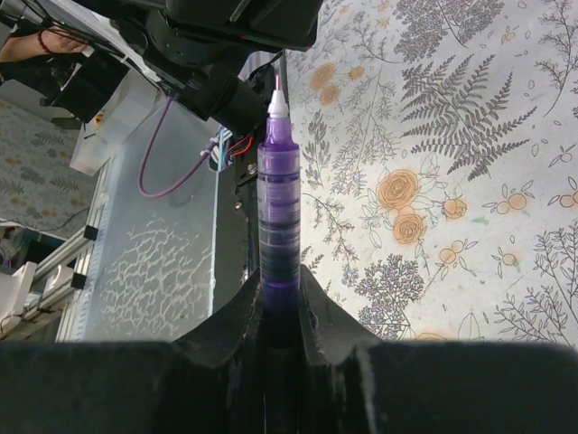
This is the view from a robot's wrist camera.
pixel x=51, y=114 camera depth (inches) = 91
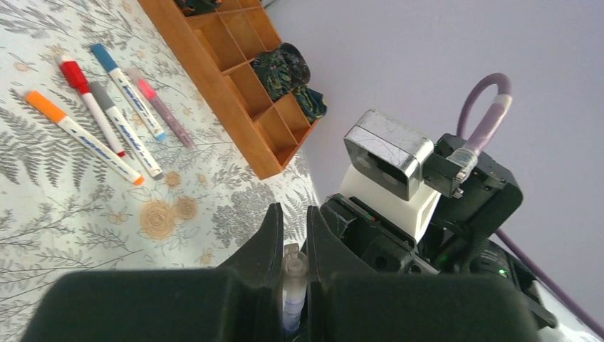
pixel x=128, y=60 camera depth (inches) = 15
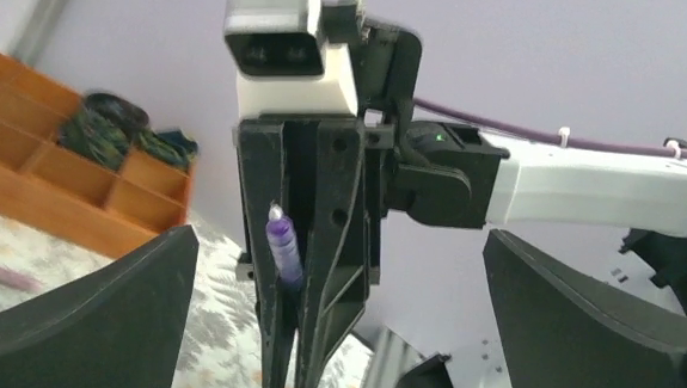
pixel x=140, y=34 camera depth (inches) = 31
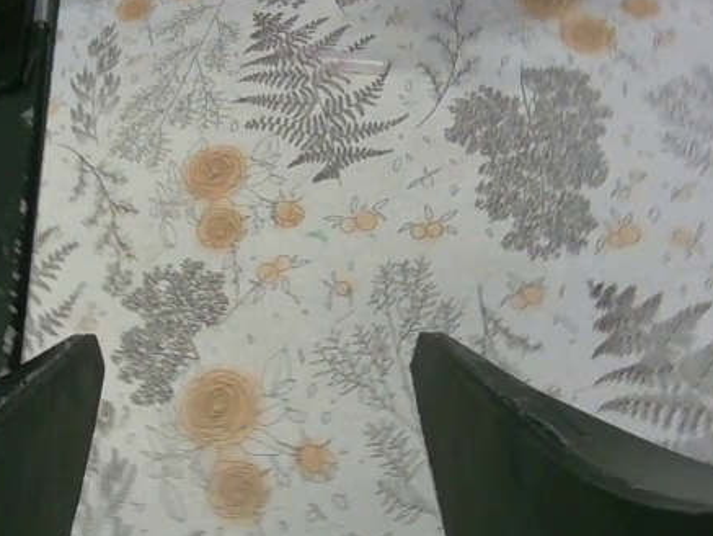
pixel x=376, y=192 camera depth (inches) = 16
